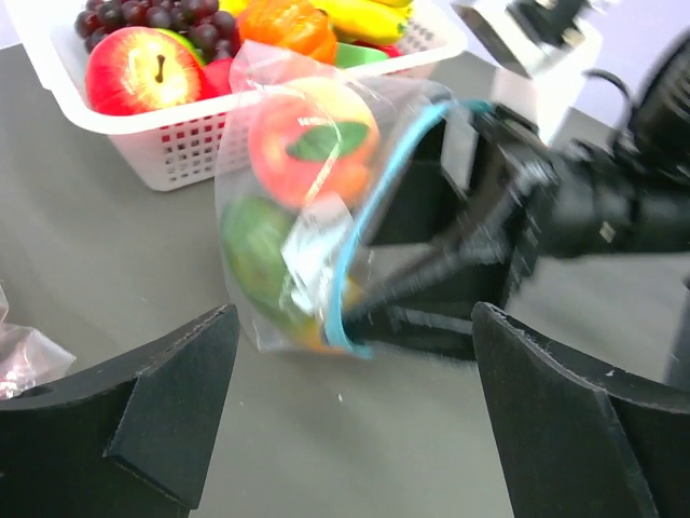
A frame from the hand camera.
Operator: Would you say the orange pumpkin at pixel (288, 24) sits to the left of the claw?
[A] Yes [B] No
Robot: [A] Yes
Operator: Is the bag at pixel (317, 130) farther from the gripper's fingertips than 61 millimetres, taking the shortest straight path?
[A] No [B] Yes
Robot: [B] Yes
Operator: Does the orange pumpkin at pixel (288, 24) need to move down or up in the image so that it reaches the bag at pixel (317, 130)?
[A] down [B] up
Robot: [A] down
